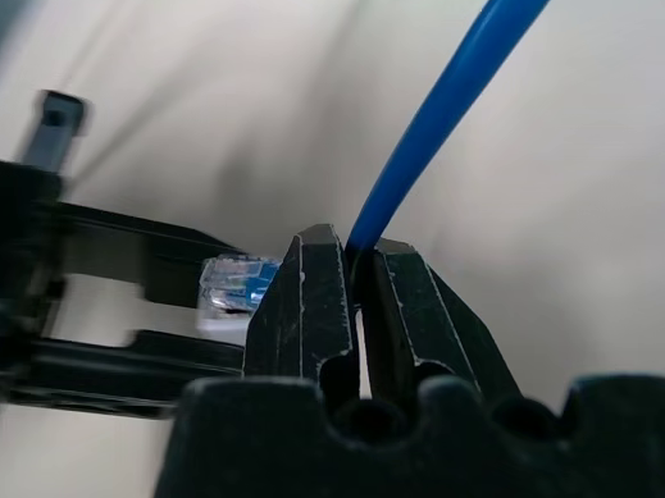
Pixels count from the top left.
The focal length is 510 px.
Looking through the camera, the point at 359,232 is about 10.5 centimeters away.
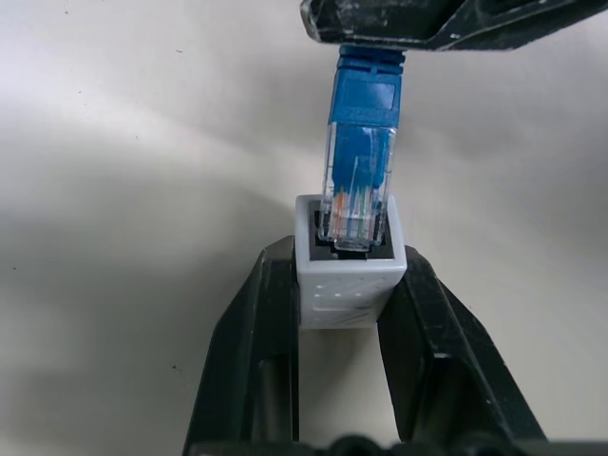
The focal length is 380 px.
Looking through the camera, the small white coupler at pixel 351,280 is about 7.5 centimeters away.
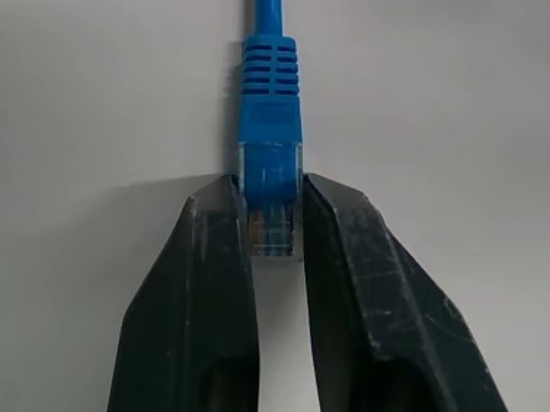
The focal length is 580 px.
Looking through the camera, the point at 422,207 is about 11.0 centimeters away.
